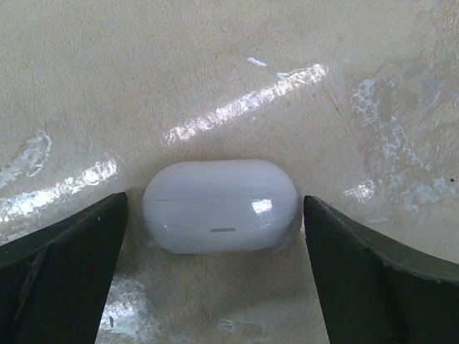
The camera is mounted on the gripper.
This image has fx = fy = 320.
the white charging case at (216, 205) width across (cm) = 3.8
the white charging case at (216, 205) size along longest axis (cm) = 6.6
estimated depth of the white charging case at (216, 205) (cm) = 13.1
